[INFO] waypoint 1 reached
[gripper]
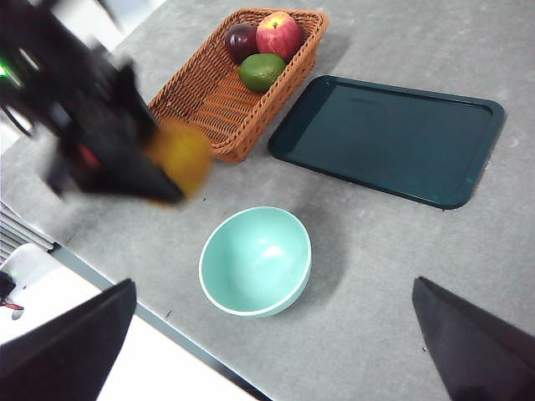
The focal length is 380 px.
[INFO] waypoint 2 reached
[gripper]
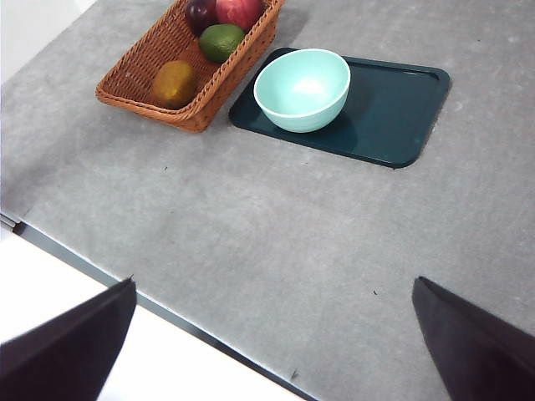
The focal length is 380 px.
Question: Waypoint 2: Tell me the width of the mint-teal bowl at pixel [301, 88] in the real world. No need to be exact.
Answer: The mint-teal bowl at pixel [301, 88]: about 12 centimetres.

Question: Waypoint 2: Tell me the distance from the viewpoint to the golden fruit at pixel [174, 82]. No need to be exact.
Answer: That's 54 centimetres.

